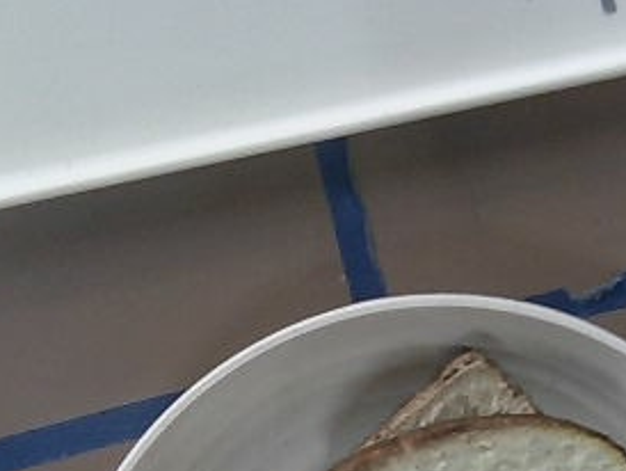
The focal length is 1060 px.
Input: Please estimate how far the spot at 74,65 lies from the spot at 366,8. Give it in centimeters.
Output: Roughly 8.0 cm.
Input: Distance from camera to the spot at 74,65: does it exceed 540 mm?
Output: No
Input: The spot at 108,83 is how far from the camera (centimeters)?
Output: It's 30.0 cm away.
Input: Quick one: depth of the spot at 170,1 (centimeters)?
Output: Estimated at 30.1 cm.
